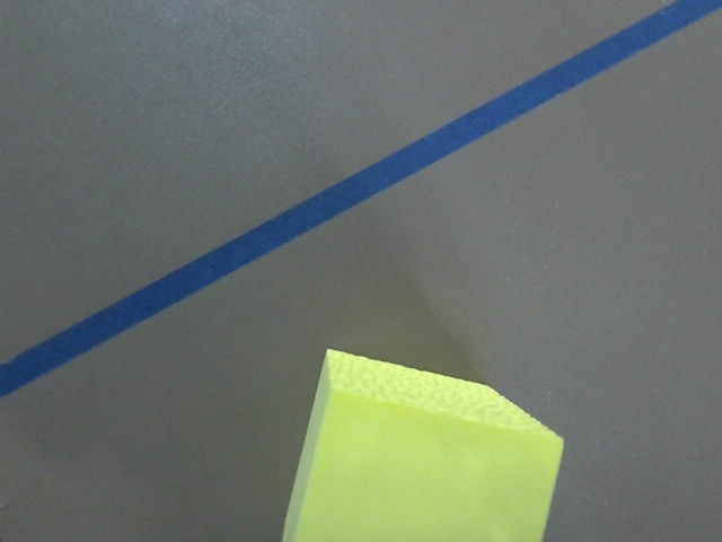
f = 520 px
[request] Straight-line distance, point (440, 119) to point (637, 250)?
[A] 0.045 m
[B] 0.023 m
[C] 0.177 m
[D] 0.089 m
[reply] D
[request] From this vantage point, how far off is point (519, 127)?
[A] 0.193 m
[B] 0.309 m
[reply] A
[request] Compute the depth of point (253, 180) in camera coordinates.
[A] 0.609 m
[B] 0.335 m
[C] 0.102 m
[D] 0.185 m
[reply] D
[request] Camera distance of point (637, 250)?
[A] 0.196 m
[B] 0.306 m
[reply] A
